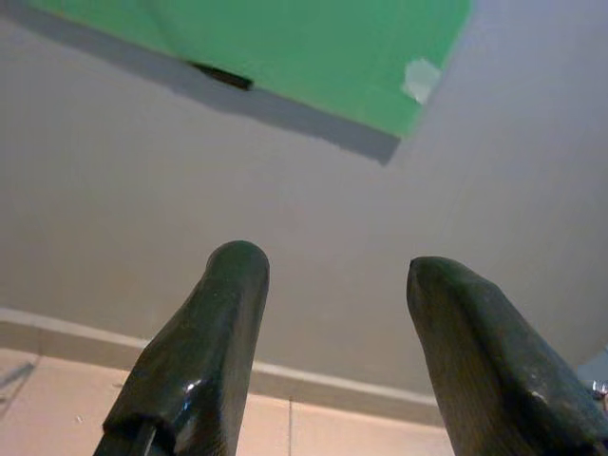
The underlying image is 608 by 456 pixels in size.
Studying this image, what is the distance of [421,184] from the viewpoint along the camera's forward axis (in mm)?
582

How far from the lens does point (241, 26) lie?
0.441 metres

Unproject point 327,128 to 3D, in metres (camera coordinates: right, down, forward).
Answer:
(0.029, -0.137, 0.525)

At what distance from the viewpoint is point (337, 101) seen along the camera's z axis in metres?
0.492

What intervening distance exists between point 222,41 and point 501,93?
36.2 cm

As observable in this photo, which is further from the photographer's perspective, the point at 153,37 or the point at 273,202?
the point at 273,202

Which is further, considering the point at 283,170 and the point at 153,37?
the point at 283,170

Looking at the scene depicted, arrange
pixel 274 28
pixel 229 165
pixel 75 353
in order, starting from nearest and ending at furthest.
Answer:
pixel 274 28 → pixel 229 165 → pixel 75 353

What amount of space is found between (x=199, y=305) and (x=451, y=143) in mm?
543

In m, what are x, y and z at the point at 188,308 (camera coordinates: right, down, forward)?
(-0.020, 0.014, 0.067)

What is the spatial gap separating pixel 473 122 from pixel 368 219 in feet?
0.684

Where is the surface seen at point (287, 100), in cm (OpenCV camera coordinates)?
(-2.4, -16.8, 50.2)

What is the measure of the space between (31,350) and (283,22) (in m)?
0.803

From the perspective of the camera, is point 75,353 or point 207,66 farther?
point 75,353

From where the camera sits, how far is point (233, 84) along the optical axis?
0.484 m

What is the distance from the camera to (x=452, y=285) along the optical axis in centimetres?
7.9

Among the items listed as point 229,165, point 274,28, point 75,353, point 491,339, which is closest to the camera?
point 491,339

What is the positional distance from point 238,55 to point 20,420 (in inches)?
29.58

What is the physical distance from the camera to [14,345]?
2.555 ft

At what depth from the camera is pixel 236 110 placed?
0.510 m

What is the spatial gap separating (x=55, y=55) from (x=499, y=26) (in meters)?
0.542

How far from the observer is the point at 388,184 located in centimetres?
58.0

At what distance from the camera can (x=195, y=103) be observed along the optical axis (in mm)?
505
